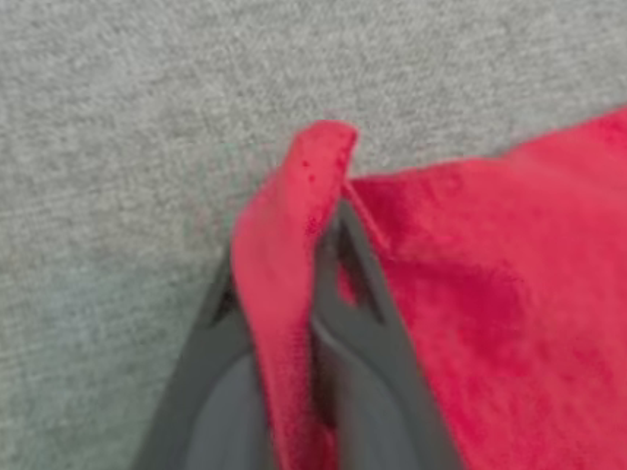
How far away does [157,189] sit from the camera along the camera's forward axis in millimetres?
100

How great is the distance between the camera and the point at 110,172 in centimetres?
9.8

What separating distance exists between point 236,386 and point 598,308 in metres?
0.061

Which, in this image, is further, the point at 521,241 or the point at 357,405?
the point at 521,241

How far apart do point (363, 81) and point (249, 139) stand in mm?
22

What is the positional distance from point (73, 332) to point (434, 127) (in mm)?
63

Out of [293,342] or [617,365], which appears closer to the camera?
[293,342]

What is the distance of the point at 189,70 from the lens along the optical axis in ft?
0.345

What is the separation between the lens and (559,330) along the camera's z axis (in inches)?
4.17

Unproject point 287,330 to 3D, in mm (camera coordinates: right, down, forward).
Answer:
(-3, 11, 81)

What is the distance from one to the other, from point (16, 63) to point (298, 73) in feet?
0.138

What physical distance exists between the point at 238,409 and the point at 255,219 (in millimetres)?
29

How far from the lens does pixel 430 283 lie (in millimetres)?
104

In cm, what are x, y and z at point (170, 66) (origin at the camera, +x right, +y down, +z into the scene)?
(-2.1, -2.5, 10.4)

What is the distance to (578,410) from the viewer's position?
4.12 inches

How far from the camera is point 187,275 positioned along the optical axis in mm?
98

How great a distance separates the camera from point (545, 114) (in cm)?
12.2

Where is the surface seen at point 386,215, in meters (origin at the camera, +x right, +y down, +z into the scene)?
(0.011, -0.003, 0.105)

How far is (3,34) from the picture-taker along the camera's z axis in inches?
3.87

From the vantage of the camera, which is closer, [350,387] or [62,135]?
[350,387]

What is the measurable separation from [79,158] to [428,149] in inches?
2.11
